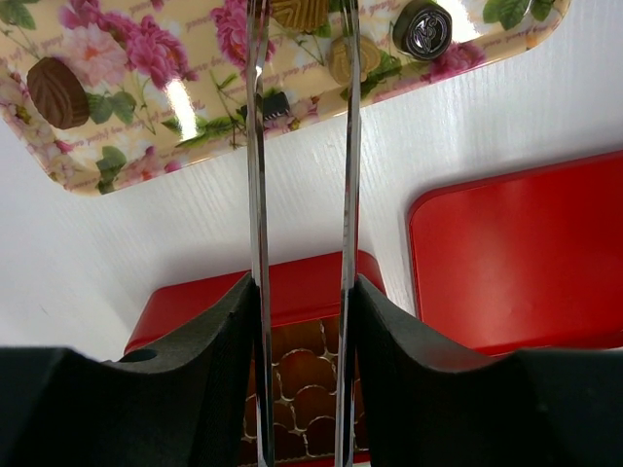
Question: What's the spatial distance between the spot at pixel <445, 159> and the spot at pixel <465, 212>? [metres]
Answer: 0.043 metres

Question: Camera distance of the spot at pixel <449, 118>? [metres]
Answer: 0.227 metres

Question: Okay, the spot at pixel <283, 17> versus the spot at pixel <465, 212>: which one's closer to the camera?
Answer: the spot at pixel <283, 17>

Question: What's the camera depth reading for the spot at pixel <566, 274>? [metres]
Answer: 0.293 metres

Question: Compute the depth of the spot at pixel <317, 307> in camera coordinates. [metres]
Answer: 0.235 metres

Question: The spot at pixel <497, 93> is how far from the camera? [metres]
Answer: 0.219 metres

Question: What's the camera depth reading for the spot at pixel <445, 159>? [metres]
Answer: 0.240 metres

